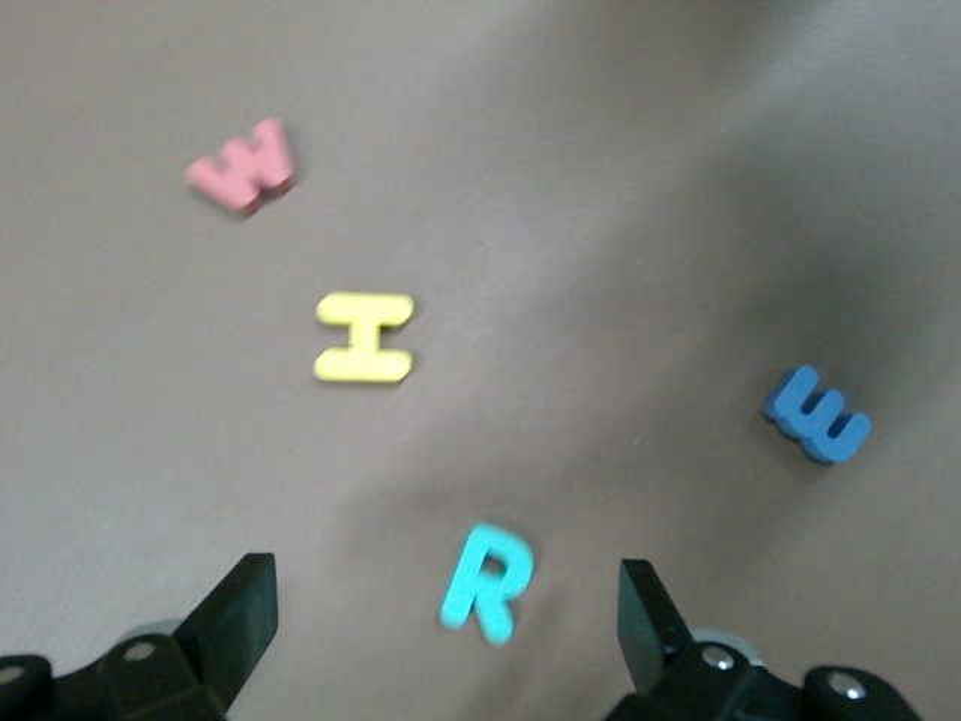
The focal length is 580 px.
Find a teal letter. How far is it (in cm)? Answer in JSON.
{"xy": [488, 580], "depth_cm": 19.9}
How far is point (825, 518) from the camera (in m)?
0.224
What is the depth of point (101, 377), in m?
0.201
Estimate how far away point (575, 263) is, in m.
0.228
